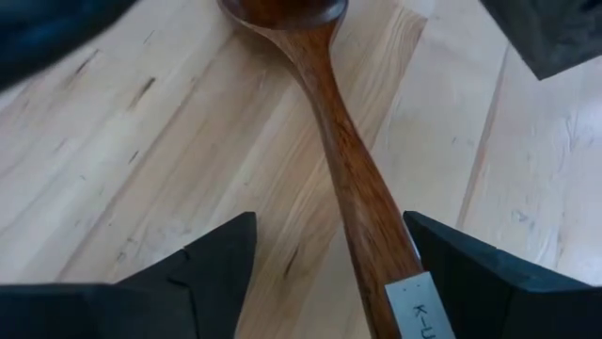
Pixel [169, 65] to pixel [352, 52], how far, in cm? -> roughly 8.1 cm
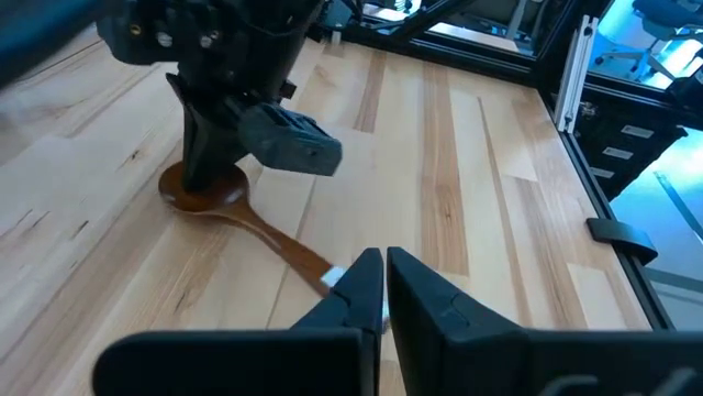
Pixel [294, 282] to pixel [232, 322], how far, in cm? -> roughly 4.6 cm
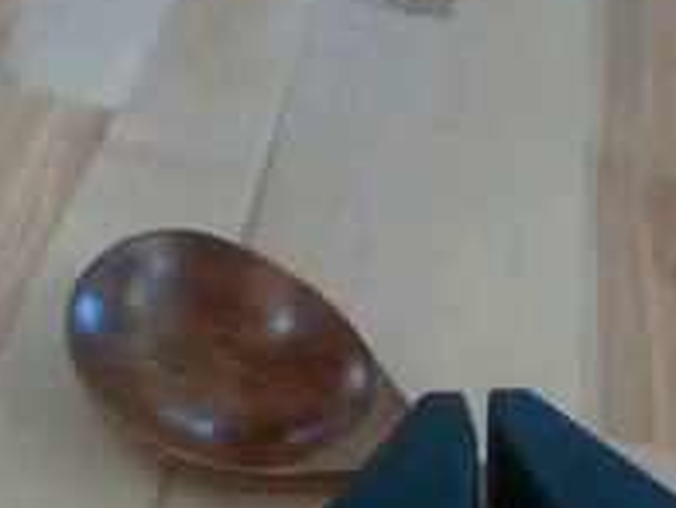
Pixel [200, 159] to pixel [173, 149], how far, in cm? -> roughly 0.8 cm
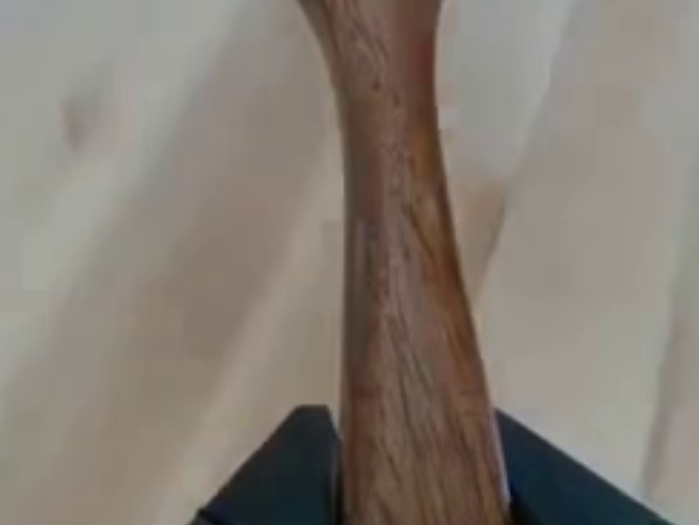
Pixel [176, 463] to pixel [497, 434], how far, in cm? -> roughly 9.9 cm
